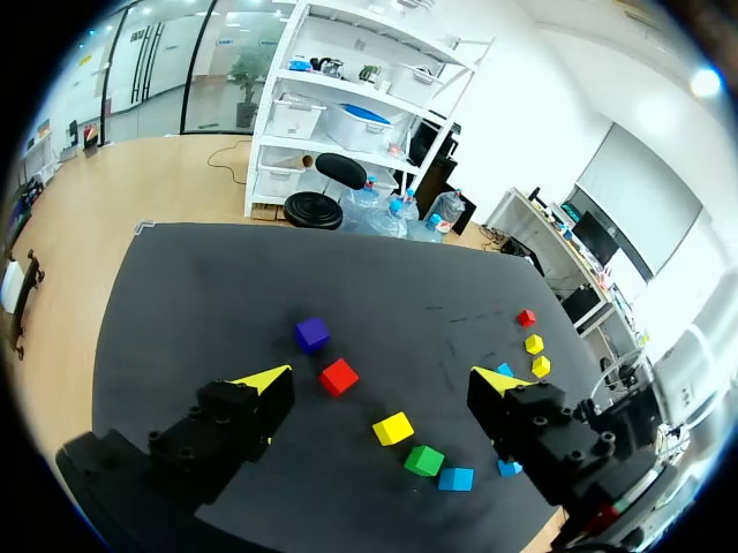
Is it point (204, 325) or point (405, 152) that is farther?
point (405, 152)

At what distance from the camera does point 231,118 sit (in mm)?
2022

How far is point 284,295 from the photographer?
319 millimetres

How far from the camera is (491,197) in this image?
2480 mm

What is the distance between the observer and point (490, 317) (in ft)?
1.570

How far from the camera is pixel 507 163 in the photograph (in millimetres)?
2122

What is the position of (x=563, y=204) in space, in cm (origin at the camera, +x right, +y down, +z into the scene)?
(244.3, -103.1, 244.7)

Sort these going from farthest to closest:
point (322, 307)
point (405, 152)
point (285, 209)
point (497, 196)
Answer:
point (497, 196)
point (405, 152)
point (285, 209)
point (322, 307)

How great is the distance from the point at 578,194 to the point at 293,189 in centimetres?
335.9

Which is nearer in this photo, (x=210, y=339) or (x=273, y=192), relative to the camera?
(x=210, y=339)

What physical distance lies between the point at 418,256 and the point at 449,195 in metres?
1.735

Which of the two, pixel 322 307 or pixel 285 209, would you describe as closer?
pixel 322 307

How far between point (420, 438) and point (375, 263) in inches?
11.90

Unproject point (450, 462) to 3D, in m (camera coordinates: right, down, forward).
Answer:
(0.091, 0.236, 0.242)

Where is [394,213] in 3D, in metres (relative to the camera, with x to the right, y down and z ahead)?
(0.079, -0.369, 1.285)

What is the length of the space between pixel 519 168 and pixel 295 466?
2.957 metres

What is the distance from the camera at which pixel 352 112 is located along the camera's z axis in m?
1.239

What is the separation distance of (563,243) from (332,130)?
226.7 cm

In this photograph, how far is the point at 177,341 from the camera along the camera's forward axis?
0.206m

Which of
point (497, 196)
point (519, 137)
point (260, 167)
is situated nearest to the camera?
point (260, 167)

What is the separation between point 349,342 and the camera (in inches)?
12.39

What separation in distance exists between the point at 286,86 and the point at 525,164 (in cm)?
245.6

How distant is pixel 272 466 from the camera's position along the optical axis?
17.4 cm
